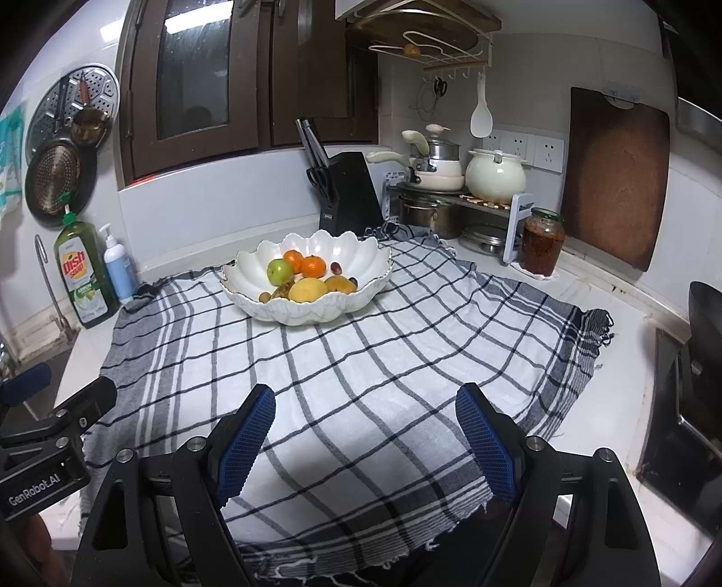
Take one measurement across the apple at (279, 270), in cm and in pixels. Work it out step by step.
Actual size ~ 4.9 cm
Edge pixels: (267, 277), (292, 265)
Size in the image = sqrt((292 - 267)**2 + (277 - 265)**2) = 28 px
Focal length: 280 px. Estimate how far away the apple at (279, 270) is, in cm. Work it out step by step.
Distance = focal length * actual size / size in the image = 280 * 4.9 / 28 = 49.0 cm
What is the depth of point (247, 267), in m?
0.478
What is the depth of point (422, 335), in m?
0.378
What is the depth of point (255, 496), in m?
0.192
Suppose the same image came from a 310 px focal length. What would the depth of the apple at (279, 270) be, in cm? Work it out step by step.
Distance = focal length * actual size / size in the image = 310 * 4.9 / 28 = 54.2 cm
